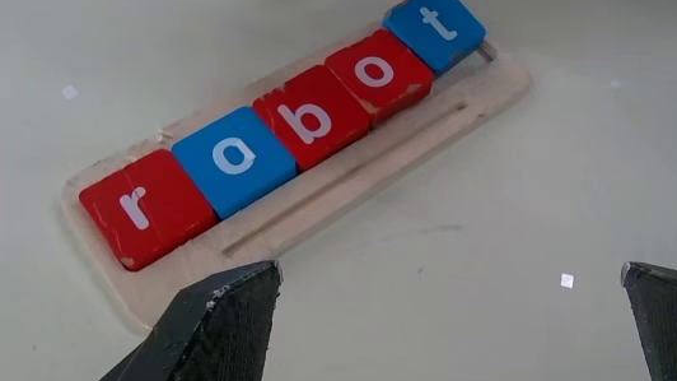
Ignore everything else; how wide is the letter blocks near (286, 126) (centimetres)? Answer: About 3.0 cm across.
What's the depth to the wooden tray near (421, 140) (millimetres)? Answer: The wooden tray near (421, 140) sits about 182 mm away.
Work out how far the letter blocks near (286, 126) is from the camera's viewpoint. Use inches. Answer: The letter blocks near (286, 126) sits about 6.6 in away.
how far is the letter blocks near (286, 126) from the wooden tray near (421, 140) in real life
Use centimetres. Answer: About 4.8 cm, straight-line.
